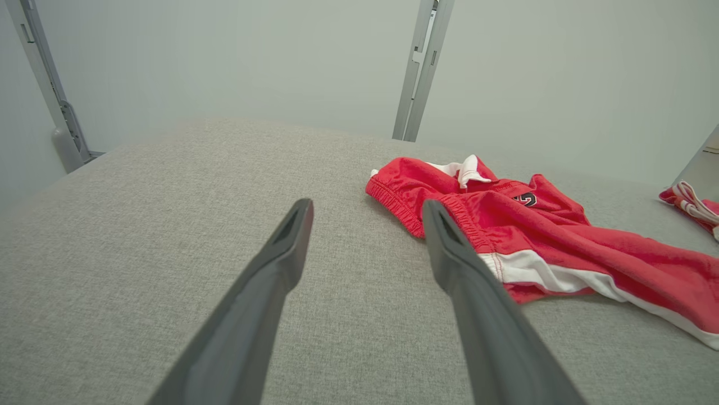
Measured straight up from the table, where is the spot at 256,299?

135 mm

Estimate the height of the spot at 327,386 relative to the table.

0 mm

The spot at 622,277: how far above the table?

29 mm

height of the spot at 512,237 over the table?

47 mm

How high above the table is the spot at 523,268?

37 mm

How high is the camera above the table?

200 mm

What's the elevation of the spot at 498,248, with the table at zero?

45 mm

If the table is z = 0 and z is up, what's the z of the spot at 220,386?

135 mm

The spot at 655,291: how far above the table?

30 mm

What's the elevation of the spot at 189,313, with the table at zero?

0 mm

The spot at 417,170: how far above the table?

35 mm

